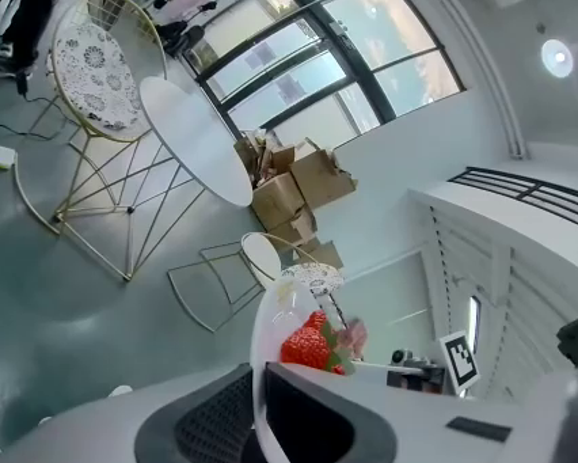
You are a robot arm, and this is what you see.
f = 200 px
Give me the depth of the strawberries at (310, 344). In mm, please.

about 136 millimetres

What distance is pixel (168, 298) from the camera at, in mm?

about 901 millimetres

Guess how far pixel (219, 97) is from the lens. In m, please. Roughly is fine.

about 3.53 metres

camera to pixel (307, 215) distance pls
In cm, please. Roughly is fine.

about 312 centimetres

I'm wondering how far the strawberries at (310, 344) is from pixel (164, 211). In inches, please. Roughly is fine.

about 53 inches

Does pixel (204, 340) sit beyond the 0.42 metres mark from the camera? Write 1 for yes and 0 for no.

1

